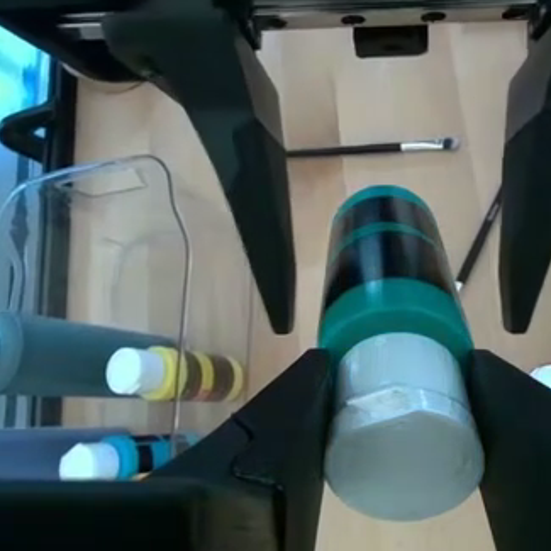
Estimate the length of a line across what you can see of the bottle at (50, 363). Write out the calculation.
Actual size ≈ 4.8 cm
Opposite edges: (49, 396), (52, 318)
Apparent size = sqrt((52 - 49)^2 + (396 - 318)^2) = 78 px
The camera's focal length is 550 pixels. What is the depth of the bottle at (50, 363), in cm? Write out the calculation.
Depth = focal length * actual size / apparent size = 550 * 4.8 / 78 = 33.8 cm
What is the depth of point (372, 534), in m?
0.343
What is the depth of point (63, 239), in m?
0.517
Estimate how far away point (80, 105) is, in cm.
55.7
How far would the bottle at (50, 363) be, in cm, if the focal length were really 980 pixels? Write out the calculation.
Depth = focal length * actual size / apparent size = 980 * 4.8 / 78 = 60.3 cm
